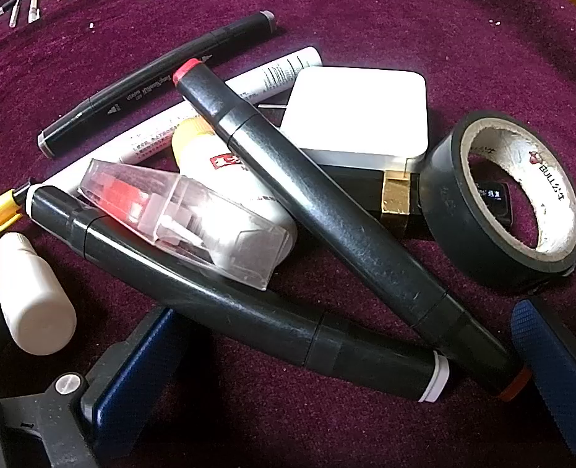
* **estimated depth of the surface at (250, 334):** 94 mm
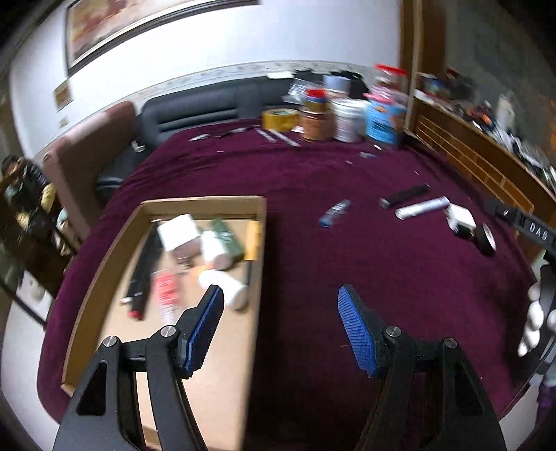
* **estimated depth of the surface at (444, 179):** 375 mm
